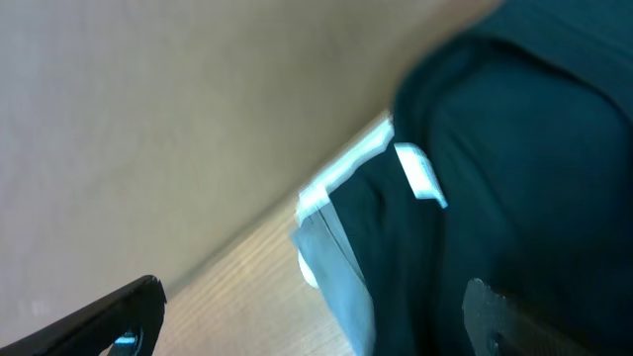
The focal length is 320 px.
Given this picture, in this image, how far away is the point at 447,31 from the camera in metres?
0.30

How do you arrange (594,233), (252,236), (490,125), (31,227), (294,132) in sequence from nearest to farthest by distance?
(594,233) < (490,125) < (31,227) < (294,132) < (252,236)

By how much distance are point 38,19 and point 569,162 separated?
242 mm

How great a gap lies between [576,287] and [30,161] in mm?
290

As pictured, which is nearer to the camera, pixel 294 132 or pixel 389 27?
pixel 389 27

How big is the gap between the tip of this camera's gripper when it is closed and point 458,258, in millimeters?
97

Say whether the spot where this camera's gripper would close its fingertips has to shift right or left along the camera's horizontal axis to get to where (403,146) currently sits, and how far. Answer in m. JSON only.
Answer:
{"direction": "right", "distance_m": 0.048}

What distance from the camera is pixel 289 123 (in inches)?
11.21

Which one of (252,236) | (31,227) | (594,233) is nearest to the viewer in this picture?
(594,233)

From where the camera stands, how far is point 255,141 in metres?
0.28

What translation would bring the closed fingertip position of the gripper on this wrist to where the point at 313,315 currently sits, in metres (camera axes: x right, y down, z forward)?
(0.000, 0.104, 0.223)

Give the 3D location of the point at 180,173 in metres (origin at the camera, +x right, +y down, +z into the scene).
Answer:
(-0.109, -0.003, 0.262)

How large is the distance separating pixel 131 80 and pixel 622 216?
24.7cm

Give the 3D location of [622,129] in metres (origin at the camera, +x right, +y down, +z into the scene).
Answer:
(0.127, -0.020, 0.130)

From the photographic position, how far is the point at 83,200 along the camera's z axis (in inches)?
9.01

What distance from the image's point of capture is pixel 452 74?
0.573 ft

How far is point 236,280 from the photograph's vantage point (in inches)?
14.61

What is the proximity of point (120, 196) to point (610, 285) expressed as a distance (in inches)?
11.67

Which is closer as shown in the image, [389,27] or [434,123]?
[434,123]

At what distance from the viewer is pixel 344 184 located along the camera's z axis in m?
0.23

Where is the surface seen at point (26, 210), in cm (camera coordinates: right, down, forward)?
(-19.0, 2.2, 21.0)

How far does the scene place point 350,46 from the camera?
254 mm

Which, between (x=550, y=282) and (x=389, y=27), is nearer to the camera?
(x=550, y=282)

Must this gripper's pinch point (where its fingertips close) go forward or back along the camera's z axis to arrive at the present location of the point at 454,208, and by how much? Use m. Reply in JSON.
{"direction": "forward", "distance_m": 0.067}

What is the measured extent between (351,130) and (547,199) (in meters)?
0.22

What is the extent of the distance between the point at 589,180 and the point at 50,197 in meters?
0.30

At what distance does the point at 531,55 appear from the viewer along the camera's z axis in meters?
0.15
